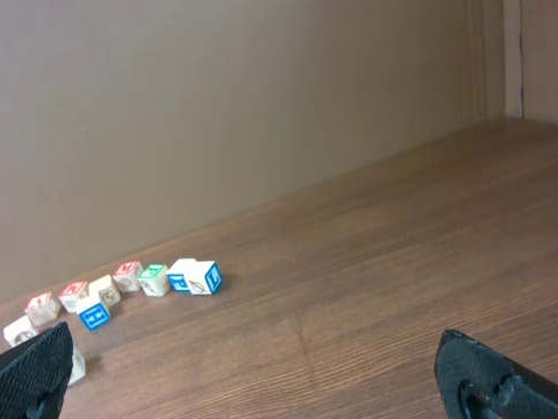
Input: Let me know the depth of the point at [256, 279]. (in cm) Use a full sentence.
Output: Measured from the camera, the point at [256, 279] is 45.5 centimeters away.
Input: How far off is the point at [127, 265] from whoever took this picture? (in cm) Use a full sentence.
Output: The depth of the point at [127, 265] is 51.7 centimeters.
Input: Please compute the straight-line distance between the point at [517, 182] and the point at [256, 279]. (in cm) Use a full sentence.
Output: The straight-line distance between the point at [517, 182] and the point at [256, 279] is 34.3 centimeters.
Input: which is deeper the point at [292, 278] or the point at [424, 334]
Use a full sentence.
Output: Of the point at [292, 278] and the point at [424, 334], the more remote from the camera is the point at [292, 278].
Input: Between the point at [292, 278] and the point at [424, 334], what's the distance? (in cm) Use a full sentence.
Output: From the point at [292, 278] to the point at [424, 334] it is 15.9 centimeters.
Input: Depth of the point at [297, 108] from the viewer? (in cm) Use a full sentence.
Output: The camera sees the point at [297, 108] at a depth of 59.7 centimeters.
